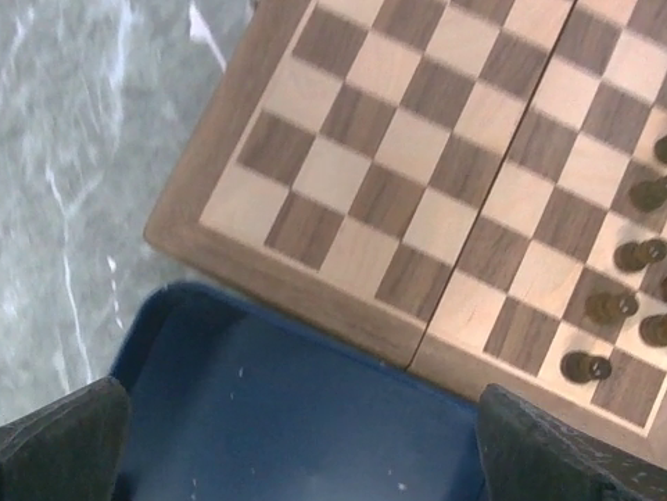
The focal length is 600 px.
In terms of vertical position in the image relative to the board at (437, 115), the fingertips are further down.
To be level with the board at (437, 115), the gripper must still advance 18.7cm.
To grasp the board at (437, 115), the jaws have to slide right.
